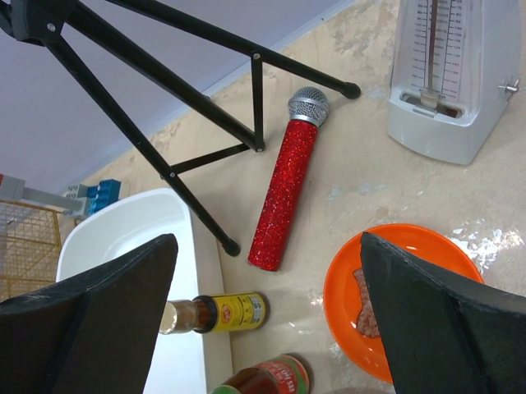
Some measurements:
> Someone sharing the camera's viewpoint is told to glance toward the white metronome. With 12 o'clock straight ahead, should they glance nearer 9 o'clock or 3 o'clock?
3 o'clock
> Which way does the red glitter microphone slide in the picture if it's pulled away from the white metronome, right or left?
left
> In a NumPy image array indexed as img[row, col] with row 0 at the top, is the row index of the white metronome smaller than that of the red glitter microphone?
yes
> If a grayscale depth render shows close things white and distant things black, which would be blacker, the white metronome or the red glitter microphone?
the red glitter microphone
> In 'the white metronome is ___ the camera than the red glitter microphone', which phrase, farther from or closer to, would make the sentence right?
closer to
